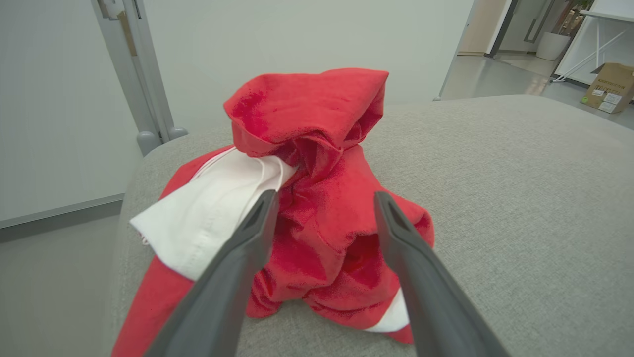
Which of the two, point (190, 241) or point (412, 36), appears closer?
point (190, 241)

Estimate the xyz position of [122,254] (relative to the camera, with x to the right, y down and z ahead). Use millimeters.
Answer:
(-181, 72, 222)

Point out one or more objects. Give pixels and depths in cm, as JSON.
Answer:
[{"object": "clothing", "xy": [306, 108], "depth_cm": 14.8}, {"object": "grey seat", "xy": [519, 199], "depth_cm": 27.5}]

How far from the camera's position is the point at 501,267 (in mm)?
203

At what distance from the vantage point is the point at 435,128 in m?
0.404

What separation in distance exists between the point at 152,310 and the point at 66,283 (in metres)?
0.611

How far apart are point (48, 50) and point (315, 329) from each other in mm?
641

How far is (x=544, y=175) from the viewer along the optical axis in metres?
0.319

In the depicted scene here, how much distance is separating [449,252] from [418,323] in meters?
0.173

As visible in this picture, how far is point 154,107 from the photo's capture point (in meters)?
0.551

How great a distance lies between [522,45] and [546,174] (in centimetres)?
465.3

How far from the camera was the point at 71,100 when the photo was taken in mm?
470

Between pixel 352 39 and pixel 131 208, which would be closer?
pixel 131 208

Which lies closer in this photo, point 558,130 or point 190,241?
point 190,241

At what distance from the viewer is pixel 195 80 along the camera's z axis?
0.555 metres

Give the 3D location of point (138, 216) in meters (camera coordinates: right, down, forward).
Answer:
(-0.108, 0.024, 0.146)

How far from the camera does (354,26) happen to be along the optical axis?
651 mm

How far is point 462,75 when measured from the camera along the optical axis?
2.434 m
